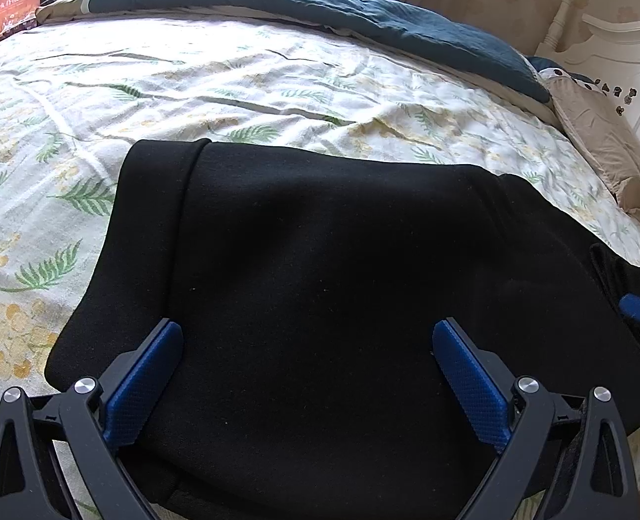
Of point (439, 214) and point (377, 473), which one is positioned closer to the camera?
point (377, 473)

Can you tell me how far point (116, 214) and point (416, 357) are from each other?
0.469 feet

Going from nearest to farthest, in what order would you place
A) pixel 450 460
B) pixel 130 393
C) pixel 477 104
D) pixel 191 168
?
1. pixel 130 393
2. pixel 450 460
3. pixel 191 168
4. pixel 477 104

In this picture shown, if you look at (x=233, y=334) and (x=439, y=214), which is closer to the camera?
(x=233, y=334)

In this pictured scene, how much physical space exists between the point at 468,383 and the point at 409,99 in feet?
1.30

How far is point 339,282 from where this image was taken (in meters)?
0.11

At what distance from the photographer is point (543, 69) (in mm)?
627

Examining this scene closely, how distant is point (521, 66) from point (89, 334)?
40.05 inches

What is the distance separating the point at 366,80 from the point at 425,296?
35.8cm

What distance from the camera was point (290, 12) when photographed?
0.52 meters

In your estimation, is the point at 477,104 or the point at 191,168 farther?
the point at 477,104

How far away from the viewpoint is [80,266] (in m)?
0.12

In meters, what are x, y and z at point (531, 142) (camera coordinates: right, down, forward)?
(0.421, -0.220, 0.463)

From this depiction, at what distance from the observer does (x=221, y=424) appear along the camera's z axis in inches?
3.43

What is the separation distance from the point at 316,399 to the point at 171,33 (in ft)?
1.88

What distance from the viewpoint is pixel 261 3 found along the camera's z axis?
500 millimetres

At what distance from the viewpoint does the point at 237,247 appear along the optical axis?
0.12 meters

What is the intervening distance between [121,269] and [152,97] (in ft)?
0.65

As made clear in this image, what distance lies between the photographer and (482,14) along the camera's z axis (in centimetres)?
103.3

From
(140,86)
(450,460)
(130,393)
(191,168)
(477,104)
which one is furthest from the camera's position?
(477,104)

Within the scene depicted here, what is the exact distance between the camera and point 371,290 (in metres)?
0.12

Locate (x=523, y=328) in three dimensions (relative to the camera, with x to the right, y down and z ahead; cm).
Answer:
(10.9, 3.9, 13.4)

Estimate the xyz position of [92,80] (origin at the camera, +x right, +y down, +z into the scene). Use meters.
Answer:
(-0.254, -0.195, 0.225)
